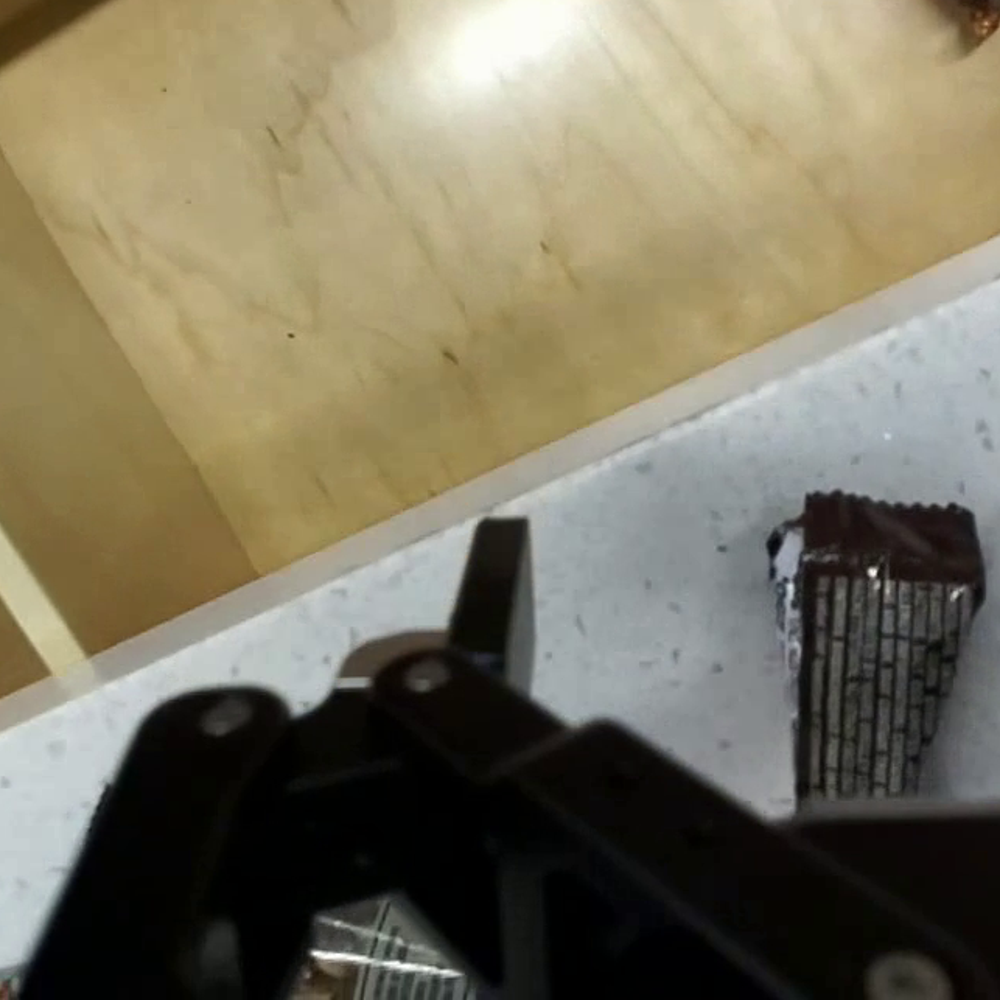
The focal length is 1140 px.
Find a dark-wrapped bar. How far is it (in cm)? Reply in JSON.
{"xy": [884, 658], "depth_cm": 18.4}
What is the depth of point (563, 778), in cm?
9.1
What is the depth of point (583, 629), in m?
0.220
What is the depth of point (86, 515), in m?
0.337
